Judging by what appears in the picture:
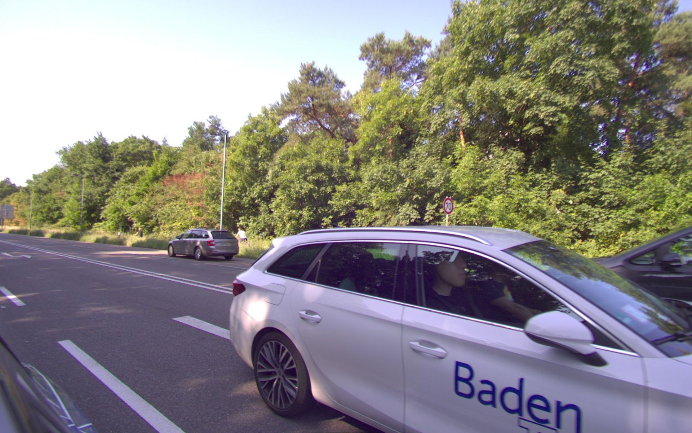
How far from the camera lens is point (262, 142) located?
31.7m

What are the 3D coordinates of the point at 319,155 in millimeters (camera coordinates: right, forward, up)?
(-1597, 27653, 4484)

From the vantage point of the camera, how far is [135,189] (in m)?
42.6

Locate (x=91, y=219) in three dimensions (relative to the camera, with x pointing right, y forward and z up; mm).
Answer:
(-38652, 55636, -640)

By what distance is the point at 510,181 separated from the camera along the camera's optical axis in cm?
1712

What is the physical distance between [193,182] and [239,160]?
288 inches

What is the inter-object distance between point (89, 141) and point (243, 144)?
39.1m

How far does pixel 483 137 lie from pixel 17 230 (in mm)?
79732

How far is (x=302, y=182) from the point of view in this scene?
2424cm

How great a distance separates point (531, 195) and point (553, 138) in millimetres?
6521

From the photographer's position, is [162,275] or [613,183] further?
[613,183]

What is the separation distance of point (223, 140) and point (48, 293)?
5252 cm

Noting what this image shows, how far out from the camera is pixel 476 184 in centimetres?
1602

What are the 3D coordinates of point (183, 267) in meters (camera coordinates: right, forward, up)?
(-5.77, 13.24, -1.87)

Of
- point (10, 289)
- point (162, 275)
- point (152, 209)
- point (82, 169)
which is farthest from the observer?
point (82, 169)

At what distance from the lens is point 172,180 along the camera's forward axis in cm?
3475

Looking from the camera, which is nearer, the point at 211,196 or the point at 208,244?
the point at 208,244

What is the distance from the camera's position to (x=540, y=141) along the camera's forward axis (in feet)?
64.7

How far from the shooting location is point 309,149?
2817 centimetres

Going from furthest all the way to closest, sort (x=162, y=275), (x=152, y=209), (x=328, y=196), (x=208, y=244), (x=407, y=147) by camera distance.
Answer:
(x=152, y=209), (x=328, y=196), (x=407, y=147), (x=208, y=244), (x=162, y=275)

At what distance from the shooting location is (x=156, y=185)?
40.4 m

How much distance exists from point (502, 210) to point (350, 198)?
9.88 metres
